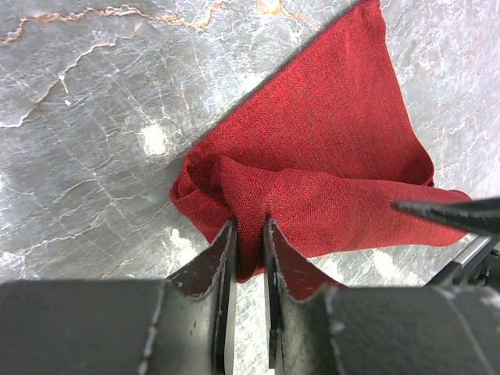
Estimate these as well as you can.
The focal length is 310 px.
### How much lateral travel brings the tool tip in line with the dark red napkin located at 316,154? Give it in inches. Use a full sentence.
For the fingers to line up with the dark red napkin located at 316,154, the hand should shift 1.8 inches to the right.

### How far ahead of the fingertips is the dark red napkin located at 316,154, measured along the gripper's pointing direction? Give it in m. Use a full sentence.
In the pointing direction, the distance still to close between the jaws and the dark red napkin located at 316,154 is 0.072 meters.

